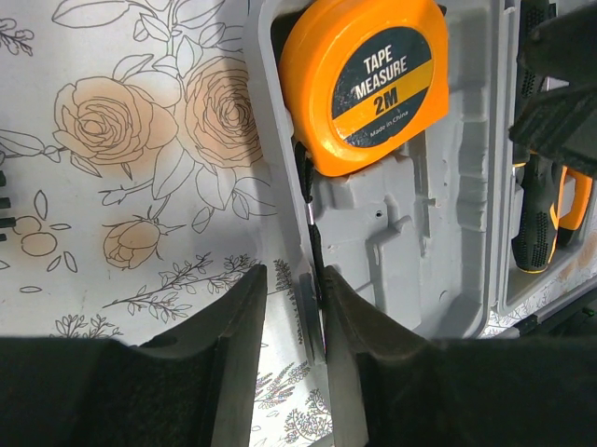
(1) How much further away from here is the grey case at x=410, y=242 than pixel x=396, y=79?
Solution: The grey case at x=410, y=242 is farther by 5.5 cm.
(2) How much further away from here is pixel x=422, y=106 than pixel x=566, y=157?
Solution: Pixel x=422, y=106 is farther by 4.3 cm.
(3) Where along the depth axis is the tape measure at x=359, y=84, counting from the camera?
Solution: That's 11.4 cm.
(4) what is distance of pixel x=142, y=126 to the camera
Solution: It's 11.5 cm away.
(5) Let me know the depth of pixel x=125, y=172.
Solution: Looks like 11.6 cm.
